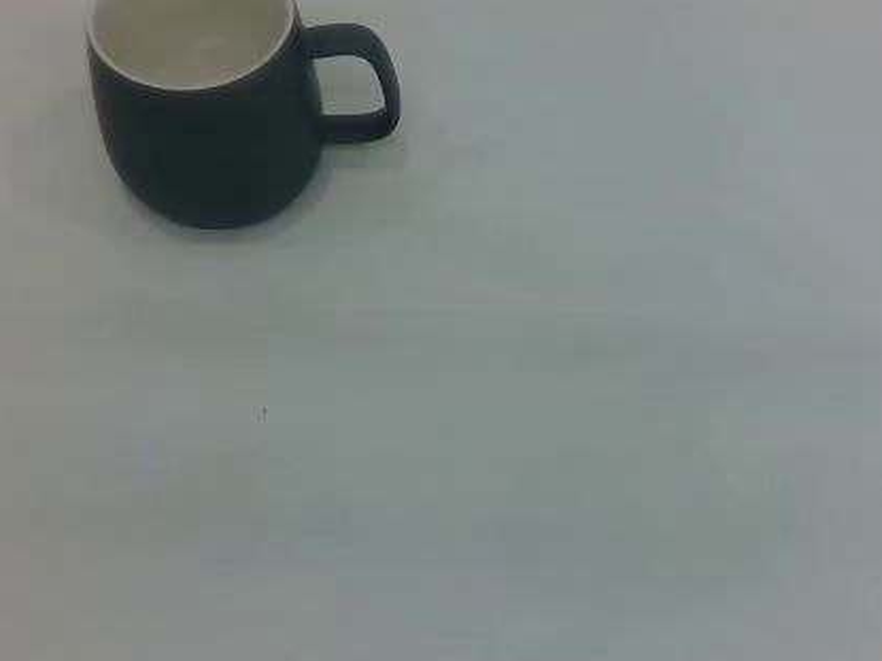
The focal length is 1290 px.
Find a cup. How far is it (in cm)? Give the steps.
Location: (213, 124)
Endpoints: (109, 154), (301, 20)
Size in the image = √((301 - 109)² + (154 - 20)²) = 234 px
True size ≈ 9.8 cm
Depth = focal length × true size / size in the image = 1290 × 9.8 / 234 = 54.0 cm
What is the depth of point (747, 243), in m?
0.565
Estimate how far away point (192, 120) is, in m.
0.499
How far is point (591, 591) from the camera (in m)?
0.489
